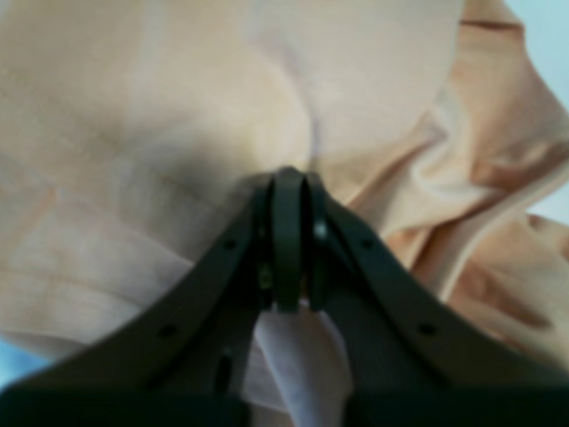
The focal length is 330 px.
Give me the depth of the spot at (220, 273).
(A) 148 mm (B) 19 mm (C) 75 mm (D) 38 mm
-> (C)
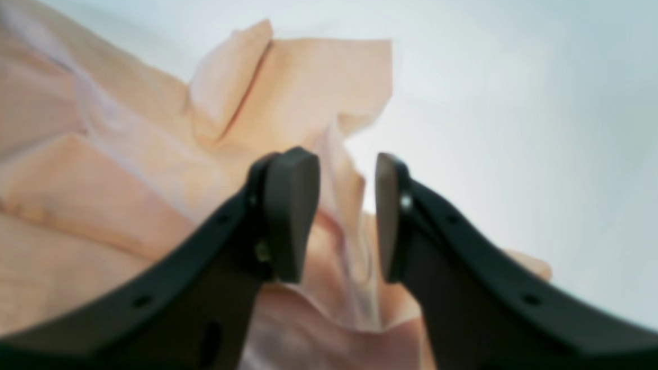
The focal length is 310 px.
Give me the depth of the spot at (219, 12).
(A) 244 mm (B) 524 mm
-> (A)
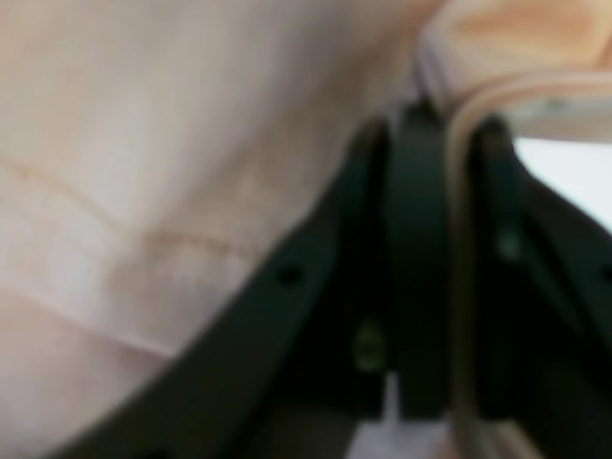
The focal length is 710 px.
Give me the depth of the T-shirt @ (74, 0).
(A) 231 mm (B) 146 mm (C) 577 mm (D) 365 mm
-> (B)
